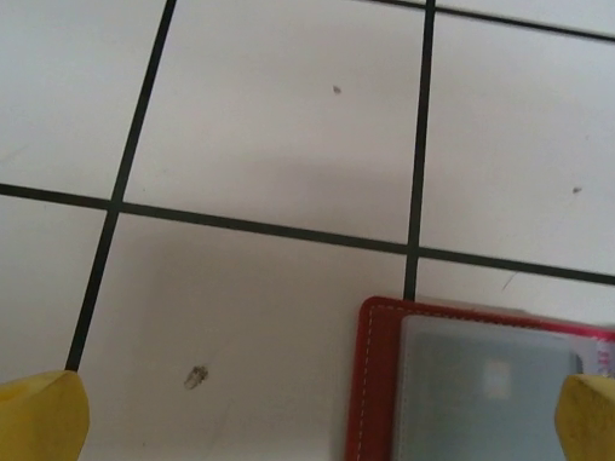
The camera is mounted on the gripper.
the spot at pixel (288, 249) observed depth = 157 millimetres
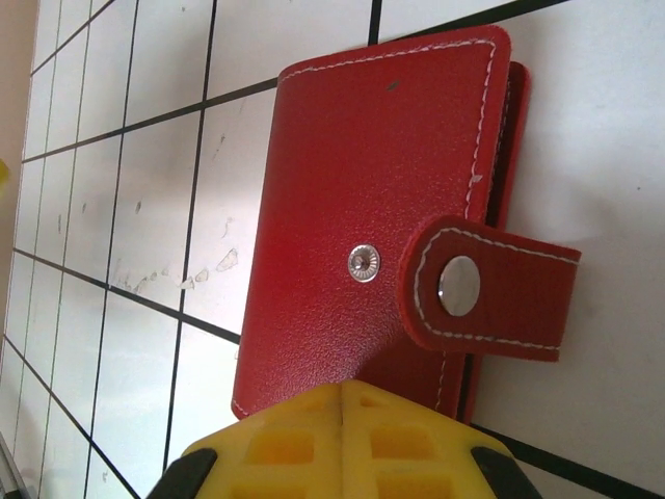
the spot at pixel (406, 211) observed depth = 89 millimetres
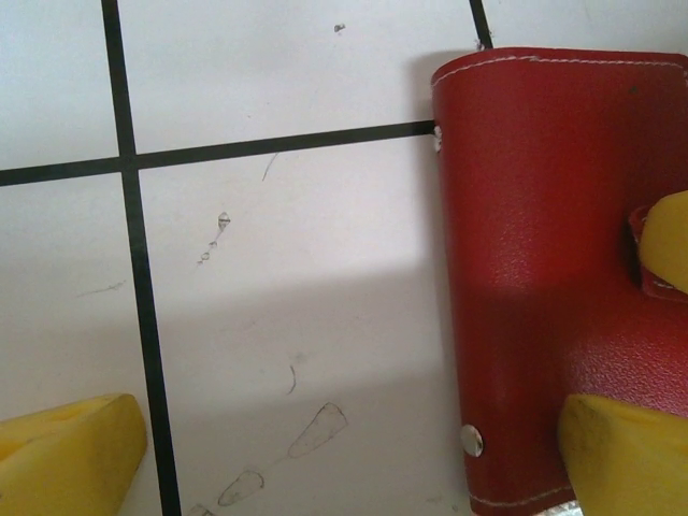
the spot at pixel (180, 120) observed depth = 106 millimetres
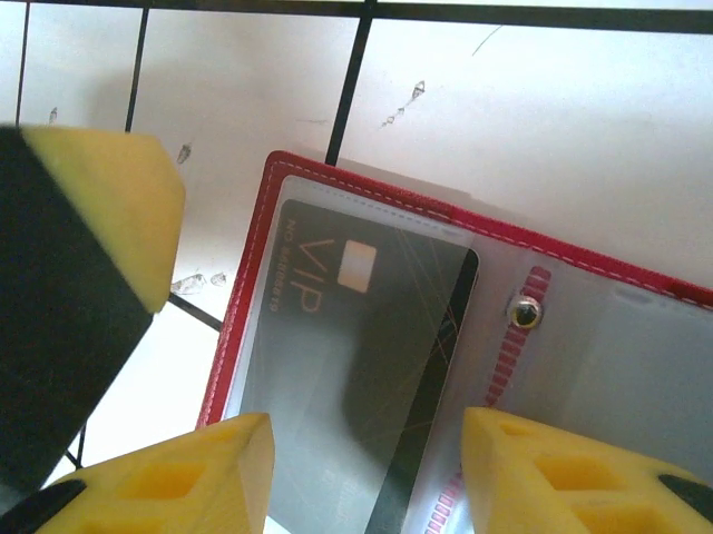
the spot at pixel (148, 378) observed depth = 170 millimetres
